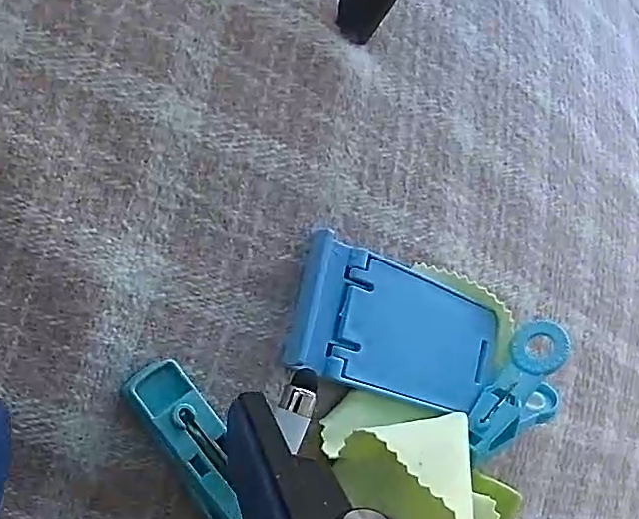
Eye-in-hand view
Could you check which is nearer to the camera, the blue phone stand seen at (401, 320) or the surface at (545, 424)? The blue phone stand seen at (401, 320)
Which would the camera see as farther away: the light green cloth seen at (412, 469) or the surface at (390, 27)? The surface at (390, 27)
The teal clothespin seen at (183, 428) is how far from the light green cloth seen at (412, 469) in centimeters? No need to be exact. Approx. 6cm
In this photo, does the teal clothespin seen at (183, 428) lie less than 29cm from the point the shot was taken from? Yes
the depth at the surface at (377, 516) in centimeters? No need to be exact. Approx. 8cm
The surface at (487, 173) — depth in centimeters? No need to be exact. Approx. 21cm
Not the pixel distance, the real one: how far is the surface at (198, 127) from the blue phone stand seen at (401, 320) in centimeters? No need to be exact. Approx. 8cm
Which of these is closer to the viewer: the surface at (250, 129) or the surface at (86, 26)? The surface at (86, 26)
